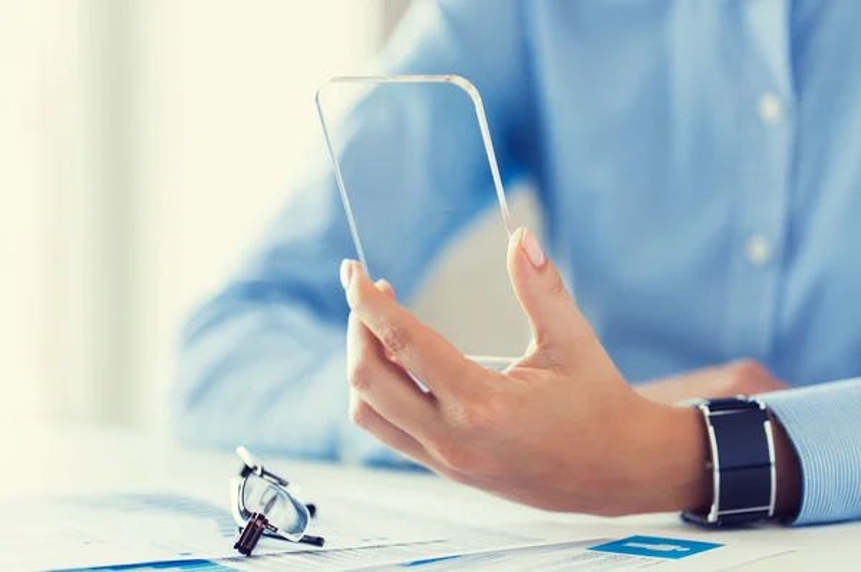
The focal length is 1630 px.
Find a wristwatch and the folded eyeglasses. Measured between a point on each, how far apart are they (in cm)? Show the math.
Wristwatch: pixel (738, 462), depth ≈ 67.2 cm
Folded eyeglasses: pixel (267, 508), depth ≈ 62.0 cm
Difference across the image ≈ 19.0 cm
Depth difference = 67.2 − 62.0 = 5.2 cm
Distance = √(difference across the image² + depth difference²) = √(19.0² + 5.2²) = 19.7 cm
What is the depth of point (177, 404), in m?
1.00
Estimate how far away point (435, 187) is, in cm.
99.5
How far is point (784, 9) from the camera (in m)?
0.94
